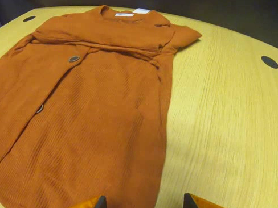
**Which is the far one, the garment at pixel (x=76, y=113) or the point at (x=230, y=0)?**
point at (x=230, y=0)

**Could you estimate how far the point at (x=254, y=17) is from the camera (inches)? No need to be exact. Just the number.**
17

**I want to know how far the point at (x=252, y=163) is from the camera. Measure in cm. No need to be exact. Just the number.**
21

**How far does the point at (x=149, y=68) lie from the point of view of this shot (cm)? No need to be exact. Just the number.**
32

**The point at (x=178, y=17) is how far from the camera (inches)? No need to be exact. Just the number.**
21

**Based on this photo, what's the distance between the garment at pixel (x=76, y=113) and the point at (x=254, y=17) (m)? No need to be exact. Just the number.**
0.58

